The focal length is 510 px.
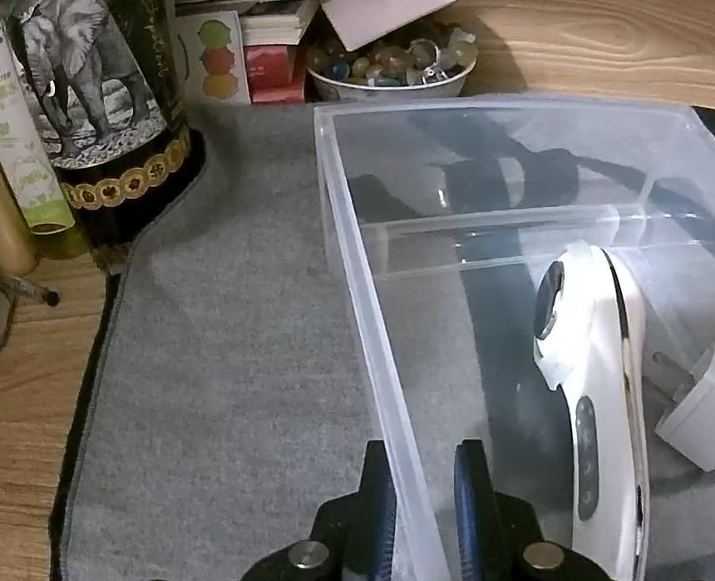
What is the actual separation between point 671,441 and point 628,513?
0.186 ft

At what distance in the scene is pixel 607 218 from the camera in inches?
9.06

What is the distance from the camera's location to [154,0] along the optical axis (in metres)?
0.171

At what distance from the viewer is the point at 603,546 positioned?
11.7 cm

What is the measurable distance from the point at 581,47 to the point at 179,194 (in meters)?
0.320

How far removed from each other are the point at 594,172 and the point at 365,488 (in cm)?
18.1

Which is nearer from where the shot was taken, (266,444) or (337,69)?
(266,444)

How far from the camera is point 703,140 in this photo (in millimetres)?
174

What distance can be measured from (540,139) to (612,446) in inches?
4.90

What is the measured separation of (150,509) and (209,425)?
0.040 meters

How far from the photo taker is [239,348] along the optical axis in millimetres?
203

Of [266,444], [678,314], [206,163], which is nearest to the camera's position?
[266,444]

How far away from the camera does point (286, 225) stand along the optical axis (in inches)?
9.66

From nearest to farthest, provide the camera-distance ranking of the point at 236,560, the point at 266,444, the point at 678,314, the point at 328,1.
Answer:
the point at 236,560 < the point at 266,444 < the point at 678,314 < the point at 328,1

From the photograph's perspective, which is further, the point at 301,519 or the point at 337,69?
the point at 337,69

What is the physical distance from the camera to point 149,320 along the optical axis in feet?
0.691

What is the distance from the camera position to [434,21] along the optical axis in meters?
0.313

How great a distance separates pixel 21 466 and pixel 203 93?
0.209 metres

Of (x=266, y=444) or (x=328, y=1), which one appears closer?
(x=266, y=444)

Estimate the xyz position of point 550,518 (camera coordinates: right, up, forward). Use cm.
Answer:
(6.3, -7.6, 15.0)

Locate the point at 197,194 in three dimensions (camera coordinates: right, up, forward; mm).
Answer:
(-76, 45, 231)

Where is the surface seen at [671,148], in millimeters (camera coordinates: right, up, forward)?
(137, 67, 191)

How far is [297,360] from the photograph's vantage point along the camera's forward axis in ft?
0.651
